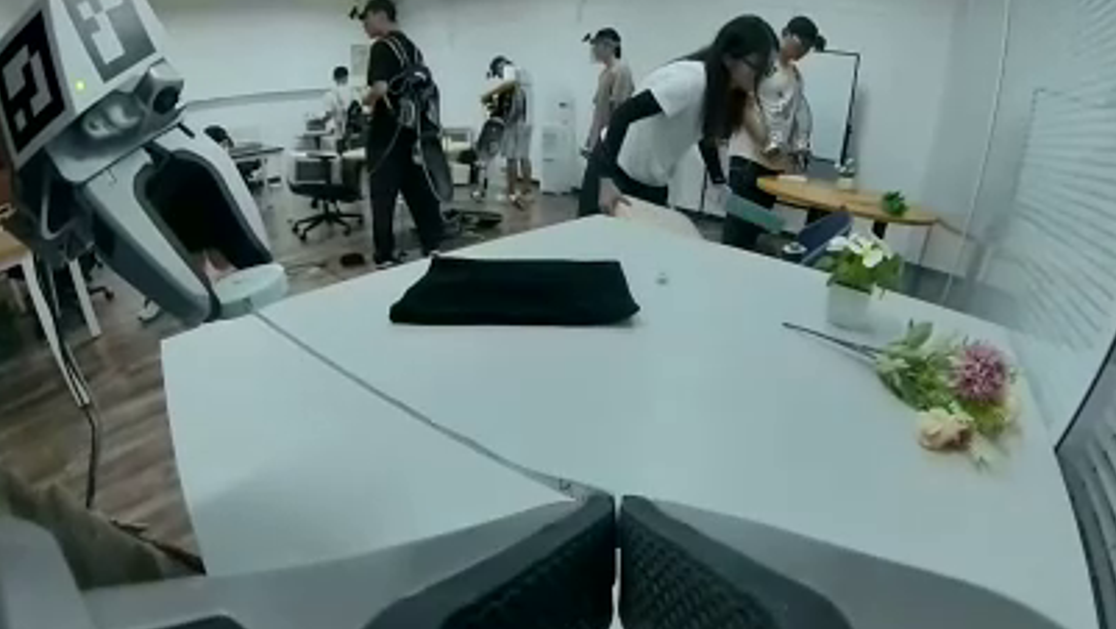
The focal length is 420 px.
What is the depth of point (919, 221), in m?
1.68
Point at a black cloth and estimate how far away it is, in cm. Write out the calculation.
Position in the image: (516, 293)
Edges: (410, 289), (630, 292)
Size in the image = sqrt((630 - 410)^2 + (292 - 289)^2) = 220 px
True size: about 34.3 cm
Distance from the camera = focal length * true size / size in the image = 420 * 34.3 / 220 = 65.5 cm
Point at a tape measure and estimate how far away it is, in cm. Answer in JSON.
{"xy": [251, 299], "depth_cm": 18.7}
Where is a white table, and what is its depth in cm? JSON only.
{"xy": [833, 441], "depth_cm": 38.1}
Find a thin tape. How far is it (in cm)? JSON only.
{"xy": [416, 410], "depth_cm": 38.3}
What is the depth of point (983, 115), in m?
1.19
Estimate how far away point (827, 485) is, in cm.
32.8
